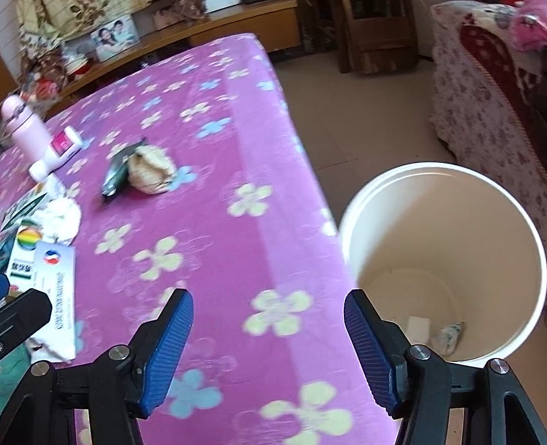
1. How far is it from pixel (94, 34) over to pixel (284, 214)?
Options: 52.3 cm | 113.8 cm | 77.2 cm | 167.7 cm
167.7 cm
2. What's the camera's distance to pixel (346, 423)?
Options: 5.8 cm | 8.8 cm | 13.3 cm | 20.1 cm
13.3 cm
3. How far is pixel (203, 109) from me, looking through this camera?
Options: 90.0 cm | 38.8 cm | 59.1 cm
38.8 cm
